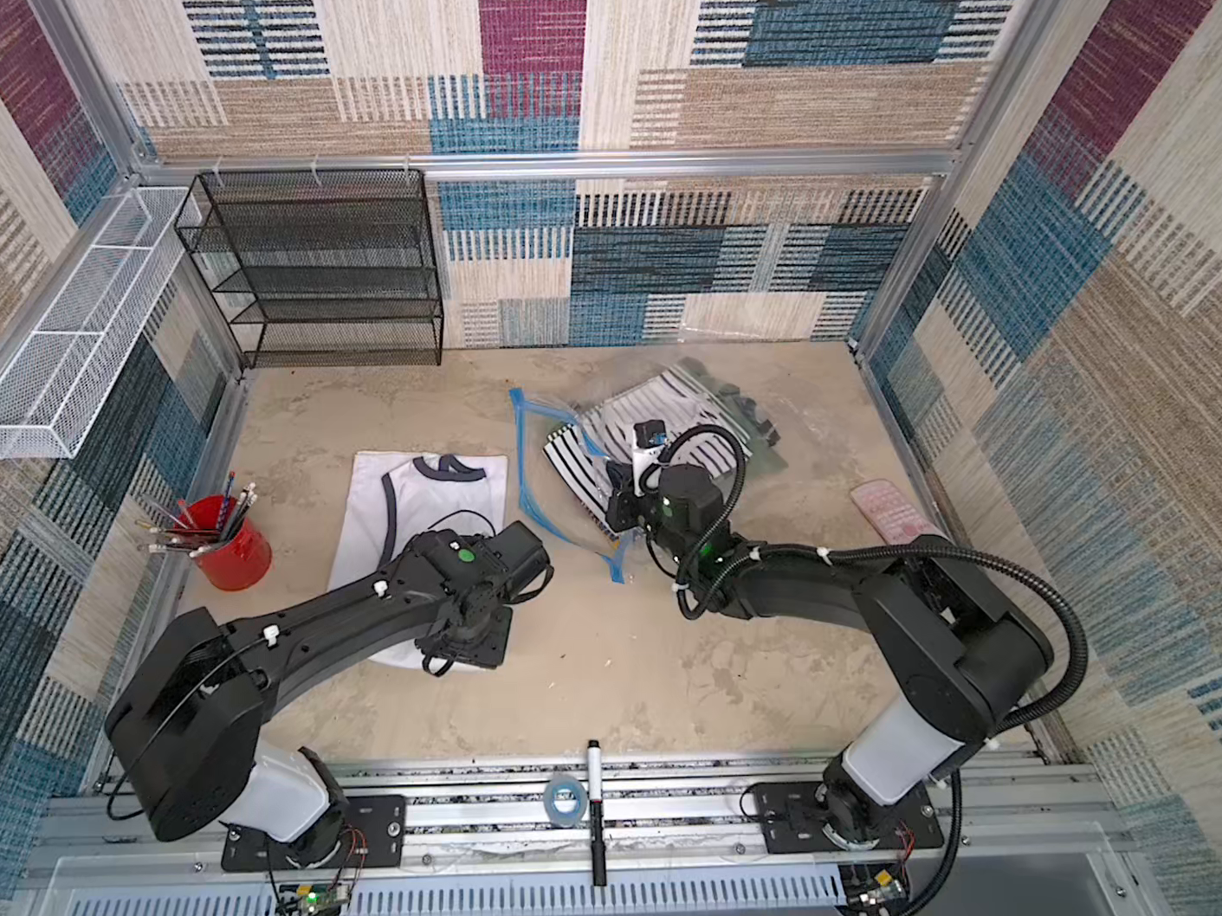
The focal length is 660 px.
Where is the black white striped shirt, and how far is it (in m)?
(688, 422), 1.077 m
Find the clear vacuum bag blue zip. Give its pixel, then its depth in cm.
(662, 456), 78.5 cm
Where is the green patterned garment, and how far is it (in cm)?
(761, 431), 108.9 cm
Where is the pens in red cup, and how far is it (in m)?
(219, 535), 0.902 m
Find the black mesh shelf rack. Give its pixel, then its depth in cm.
(302, 267), 111.9 cm
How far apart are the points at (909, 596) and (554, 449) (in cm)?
60.8
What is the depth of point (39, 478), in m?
0.767
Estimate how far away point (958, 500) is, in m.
1.020
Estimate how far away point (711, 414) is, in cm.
106.6
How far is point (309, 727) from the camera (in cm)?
82.5
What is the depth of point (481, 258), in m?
1.114
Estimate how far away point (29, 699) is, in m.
0.750
